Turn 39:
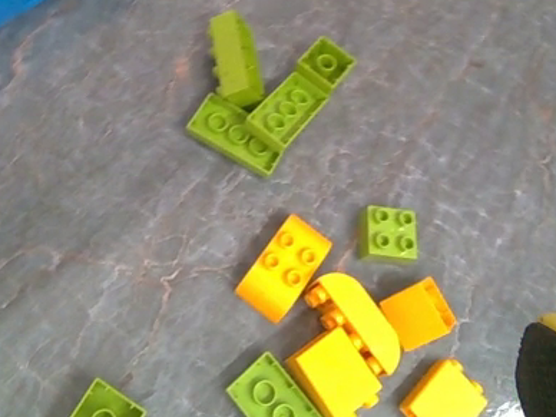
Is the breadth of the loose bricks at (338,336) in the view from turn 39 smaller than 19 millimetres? No
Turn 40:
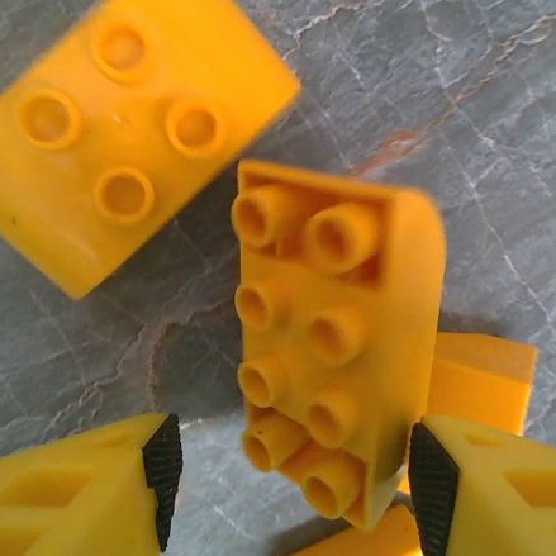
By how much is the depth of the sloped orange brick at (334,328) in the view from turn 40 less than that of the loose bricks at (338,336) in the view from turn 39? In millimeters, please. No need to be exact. 231
